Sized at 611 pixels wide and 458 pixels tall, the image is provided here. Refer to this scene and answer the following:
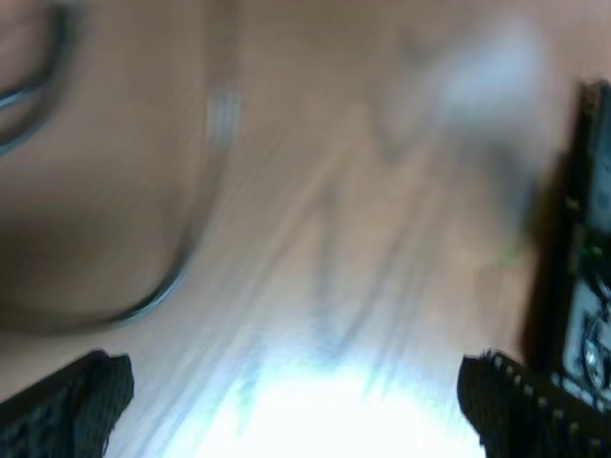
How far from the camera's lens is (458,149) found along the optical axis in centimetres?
32.8

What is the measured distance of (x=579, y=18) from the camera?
462mm

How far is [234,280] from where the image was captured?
0.738 feet

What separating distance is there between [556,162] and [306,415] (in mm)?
326

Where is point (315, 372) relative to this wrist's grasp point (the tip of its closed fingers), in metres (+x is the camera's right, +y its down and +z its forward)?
(0.008, 0.048, 0.140)

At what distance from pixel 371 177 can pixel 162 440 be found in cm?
19.7

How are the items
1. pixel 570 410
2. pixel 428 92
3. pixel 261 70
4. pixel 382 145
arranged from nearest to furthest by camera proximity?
pixel 570 410
pixel 261 70
pixel 382 145
pixel 428 92

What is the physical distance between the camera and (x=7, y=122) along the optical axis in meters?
0.19

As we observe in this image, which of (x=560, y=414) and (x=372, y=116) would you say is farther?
(x=372, y=116)

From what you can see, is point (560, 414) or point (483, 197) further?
point (483, 197)

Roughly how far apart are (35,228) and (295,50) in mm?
190

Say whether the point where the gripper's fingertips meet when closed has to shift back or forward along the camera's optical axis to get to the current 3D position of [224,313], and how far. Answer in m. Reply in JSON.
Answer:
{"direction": "forward", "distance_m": 0.124}

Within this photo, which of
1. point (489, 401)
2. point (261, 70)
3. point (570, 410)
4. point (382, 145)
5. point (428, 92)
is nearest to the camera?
point (570, 410)

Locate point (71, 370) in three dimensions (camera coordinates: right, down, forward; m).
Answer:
(-0.046, 0.028, 0.080)

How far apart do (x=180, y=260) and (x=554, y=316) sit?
28.1cm

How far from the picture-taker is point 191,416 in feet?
0.66

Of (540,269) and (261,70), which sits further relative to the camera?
(540,269)

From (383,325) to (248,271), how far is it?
0.10 meters

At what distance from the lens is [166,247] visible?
8.37 inches

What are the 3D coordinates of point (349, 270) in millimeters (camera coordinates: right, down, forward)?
(27, 26, 259)

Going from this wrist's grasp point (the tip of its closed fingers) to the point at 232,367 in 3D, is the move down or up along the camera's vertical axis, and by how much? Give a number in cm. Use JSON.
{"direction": "down", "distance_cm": 3.8}

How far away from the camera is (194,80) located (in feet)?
0.78

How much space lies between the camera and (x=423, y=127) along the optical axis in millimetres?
315

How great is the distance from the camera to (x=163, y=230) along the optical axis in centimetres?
21.4

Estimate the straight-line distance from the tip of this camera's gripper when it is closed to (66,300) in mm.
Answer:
142

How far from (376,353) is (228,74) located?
193mm

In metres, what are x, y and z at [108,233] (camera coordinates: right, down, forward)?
(-0.097, 0.002, 0.201)
